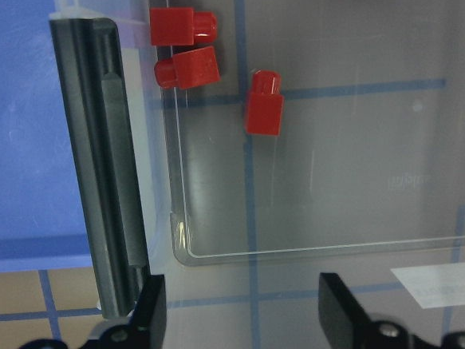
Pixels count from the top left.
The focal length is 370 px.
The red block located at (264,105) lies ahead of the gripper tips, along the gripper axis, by 7 inches.
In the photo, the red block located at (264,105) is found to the right of the gripper.
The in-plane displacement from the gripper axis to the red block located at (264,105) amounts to 1 inch to the right and 3 inches up.
